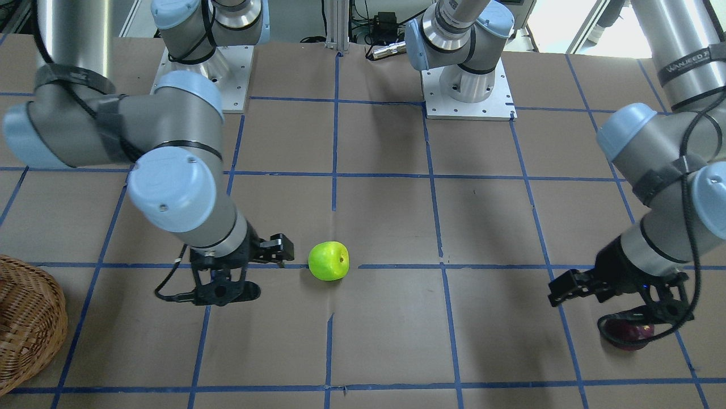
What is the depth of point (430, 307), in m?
0.818
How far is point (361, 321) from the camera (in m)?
0.798
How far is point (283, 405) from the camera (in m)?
0.717
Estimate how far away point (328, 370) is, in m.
0.747
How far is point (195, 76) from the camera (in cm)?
46.8
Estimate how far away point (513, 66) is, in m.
1.195
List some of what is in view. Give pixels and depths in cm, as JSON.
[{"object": "aluminium frame post", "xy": [337, 38], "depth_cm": 116.0}]
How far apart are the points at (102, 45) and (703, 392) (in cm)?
115.0
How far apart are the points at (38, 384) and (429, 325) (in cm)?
73.1
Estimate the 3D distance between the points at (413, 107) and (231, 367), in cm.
77.6
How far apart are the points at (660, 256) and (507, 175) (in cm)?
52.4
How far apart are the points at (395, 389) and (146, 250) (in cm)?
59.3
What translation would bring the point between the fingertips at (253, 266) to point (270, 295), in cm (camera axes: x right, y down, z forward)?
-0.3, 8.0, 13.6
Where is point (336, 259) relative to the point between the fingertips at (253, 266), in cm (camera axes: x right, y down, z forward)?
13.5, 0.4, 11.1
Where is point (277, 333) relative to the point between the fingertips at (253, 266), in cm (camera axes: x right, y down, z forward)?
2.0, 14.7, 9.9
